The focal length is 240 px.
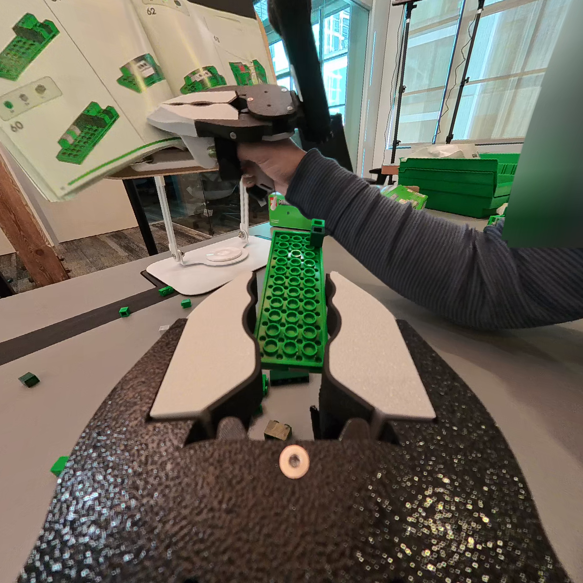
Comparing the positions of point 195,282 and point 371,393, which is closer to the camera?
point 371,393

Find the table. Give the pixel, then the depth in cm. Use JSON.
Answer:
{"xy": [79, 410], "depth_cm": 18.9}

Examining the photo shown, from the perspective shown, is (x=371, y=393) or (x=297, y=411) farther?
(x=297, y=411)

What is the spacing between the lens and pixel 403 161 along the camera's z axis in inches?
28.58

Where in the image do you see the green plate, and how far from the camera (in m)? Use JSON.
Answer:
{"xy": [291, 302], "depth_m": 0.121}

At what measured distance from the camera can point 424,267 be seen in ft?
0.783

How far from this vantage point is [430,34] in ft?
10.617

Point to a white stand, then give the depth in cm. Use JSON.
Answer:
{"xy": [208, 268], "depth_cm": 40.3}

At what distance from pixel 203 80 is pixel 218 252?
0.236 m

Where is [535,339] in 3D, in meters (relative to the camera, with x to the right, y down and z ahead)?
(0.233, 0.046, 0.234)

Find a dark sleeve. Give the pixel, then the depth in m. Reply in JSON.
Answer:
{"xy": [426, 261], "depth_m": 0.237}

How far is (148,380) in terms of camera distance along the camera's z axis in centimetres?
7.0

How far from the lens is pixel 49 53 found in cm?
22.0

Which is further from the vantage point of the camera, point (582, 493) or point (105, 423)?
point (582, 493)

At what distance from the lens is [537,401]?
179 millimetres

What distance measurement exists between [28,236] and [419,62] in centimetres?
488.9

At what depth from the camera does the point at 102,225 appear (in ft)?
10.168

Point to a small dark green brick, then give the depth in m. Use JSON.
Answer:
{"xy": [317, 232], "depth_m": 0.152}

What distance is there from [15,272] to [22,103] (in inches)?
115.34

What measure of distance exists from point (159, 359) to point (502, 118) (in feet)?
15.049

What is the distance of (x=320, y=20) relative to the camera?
13.190ft

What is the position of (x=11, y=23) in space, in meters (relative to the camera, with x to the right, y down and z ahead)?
(-0.241, -0.230, 0.210)
